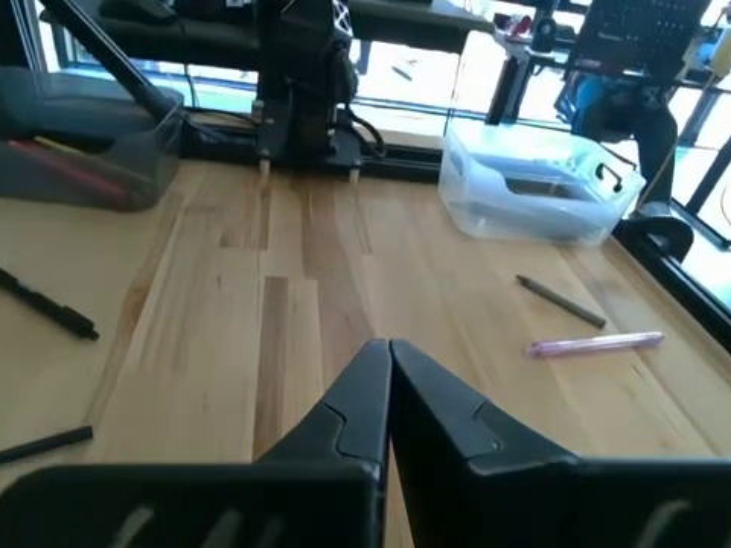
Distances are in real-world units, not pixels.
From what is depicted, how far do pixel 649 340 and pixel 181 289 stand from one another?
399 mm

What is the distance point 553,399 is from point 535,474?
1.146 feet

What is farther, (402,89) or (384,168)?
(402,89)

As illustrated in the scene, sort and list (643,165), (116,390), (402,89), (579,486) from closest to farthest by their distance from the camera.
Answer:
(579,486)
(116,390)
(643,165)
(402,89)

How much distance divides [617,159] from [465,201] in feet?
0.677

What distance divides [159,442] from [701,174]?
396.2 cm

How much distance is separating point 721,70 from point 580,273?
259.4 cm

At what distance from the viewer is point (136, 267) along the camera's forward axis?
15.61 inches

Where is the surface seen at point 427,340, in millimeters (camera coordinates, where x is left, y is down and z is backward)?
(-48, 52, -389)

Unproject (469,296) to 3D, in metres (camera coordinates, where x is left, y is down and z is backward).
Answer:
(-0.093, 0.020, -0.448)

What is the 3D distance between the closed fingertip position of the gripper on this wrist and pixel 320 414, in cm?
4.1

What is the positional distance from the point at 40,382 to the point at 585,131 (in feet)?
10.321

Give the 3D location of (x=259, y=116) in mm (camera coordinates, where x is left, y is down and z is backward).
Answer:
(147, -218, -675)

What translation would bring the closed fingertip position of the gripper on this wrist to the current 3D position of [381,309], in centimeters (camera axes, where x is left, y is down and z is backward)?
(-0.7, 1.1, -29.9)

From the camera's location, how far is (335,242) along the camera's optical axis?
1.574 ft

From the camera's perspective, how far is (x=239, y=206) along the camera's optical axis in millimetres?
504

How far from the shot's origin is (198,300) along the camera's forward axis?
0.378 metres

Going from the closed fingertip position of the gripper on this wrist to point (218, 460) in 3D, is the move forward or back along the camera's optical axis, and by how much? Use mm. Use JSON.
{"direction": "forward", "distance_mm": 163}

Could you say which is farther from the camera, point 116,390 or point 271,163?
point 271,163

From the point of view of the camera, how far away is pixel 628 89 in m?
2.754

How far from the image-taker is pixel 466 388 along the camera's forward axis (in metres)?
0.081

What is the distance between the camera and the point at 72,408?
11.01 inches

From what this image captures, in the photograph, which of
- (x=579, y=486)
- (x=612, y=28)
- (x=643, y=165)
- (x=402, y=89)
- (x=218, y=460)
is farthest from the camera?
(x=402, y=89)

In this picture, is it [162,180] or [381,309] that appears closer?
[381,309]

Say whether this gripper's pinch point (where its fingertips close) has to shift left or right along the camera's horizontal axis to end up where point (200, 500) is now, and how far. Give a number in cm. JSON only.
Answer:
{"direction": "left", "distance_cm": 1.8}

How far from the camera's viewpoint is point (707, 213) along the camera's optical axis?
307.5 cm

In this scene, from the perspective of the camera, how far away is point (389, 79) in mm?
3423
